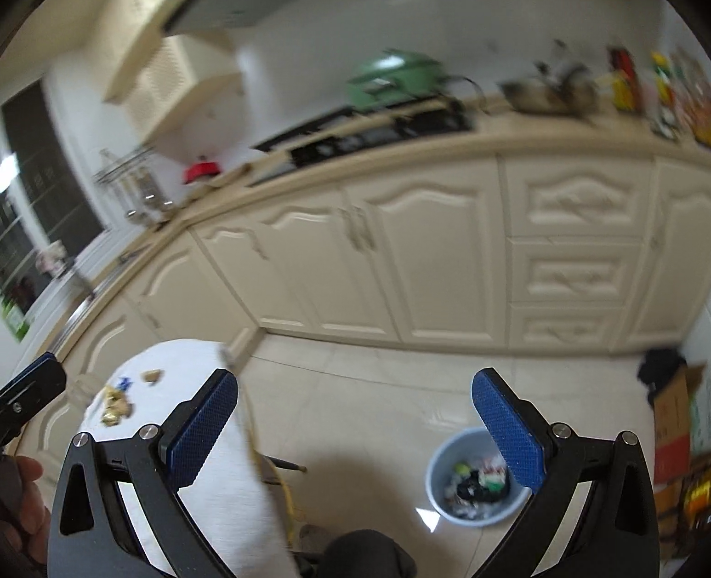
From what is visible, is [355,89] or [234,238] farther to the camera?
[234,238]

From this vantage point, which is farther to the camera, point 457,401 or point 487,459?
point 457,401

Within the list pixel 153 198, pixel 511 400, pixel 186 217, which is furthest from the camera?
pixel 153 198

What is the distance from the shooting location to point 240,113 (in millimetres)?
1207

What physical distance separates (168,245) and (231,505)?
1107 mm

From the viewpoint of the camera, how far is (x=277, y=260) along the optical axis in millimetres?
1018

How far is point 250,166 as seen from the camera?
1.391 meters

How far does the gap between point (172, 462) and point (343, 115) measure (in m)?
0.924

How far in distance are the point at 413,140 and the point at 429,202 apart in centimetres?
15.8

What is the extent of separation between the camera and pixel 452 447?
59.7 centimetres

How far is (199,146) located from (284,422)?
1658 mm

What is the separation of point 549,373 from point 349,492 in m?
0.805

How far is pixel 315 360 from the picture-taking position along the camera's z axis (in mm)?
1267

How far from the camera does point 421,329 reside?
0.998 metres

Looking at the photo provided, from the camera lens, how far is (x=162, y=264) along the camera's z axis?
3.169ft

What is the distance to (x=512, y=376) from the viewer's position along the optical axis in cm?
87.3

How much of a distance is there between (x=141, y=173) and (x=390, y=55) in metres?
1.566

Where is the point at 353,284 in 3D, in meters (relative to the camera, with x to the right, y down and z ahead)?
(-0.006, -0.016, 0.954)

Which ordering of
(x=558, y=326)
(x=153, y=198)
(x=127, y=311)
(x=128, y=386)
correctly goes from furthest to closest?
(x=153, y=198) > (x=127, y=311) > (x=558, y=326) > (x=128, y=386)

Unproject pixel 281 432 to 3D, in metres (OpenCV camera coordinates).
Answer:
(-0.297, 0.582, 1.023)

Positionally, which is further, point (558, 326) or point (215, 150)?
point (215, 150)

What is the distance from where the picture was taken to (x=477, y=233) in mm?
647

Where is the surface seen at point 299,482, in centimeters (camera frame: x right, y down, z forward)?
(-19.6, 69.1, 82.7)
